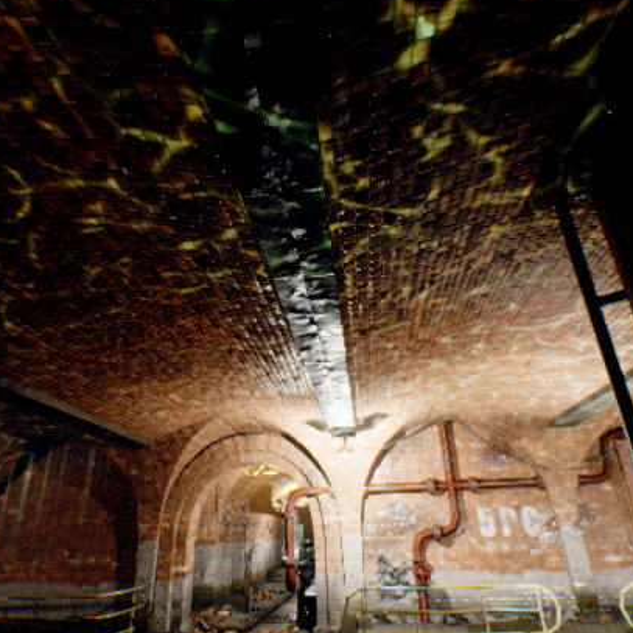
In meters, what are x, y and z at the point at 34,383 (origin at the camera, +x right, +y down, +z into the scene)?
(-4.39, 1.01, 7.79)

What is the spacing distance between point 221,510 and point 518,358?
13.1m

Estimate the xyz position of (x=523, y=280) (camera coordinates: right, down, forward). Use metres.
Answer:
(2.39, -0.44, 5.79)

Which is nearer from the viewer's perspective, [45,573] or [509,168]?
[509,168]

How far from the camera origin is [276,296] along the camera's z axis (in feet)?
17.0

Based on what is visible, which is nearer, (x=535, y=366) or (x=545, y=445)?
(x=535, y=366)

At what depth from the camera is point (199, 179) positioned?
347 cm

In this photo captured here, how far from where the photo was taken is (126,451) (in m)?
12.7

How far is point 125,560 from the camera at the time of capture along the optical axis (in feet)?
41.9

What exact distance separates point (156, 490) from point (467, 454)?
7.91 m

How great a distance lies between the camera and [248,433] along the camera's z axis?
1367 centimetres

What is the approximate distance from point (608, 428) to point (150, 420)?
36.5 ft

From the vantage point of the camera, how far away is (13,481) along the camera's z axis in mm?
13757

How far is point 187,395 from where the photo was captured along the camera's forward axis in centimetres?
996

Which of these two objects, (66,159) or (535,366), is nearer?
(66,159)

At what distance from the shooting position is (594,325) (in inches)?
144

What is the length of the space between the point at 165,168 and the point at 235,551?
19.6 metres

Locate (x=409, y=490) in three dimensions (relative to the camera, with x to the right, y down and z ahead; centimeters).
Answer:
(228, 421, 1268)

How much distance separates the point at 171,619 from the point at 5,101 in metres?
12.6

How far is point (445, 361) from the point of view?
8.48 meters

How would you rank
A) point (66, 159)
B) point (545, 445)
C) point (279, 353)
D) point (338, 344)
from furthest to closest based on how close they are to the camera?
1. point (545, 445)
2. point (279, 353)
3. point (338, 344)
4. point (66, 159)

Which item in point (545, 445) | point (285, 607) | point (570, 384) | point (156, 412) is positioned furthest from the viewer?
point (285, 607)

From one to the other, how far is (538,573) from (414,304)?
9.24 meters
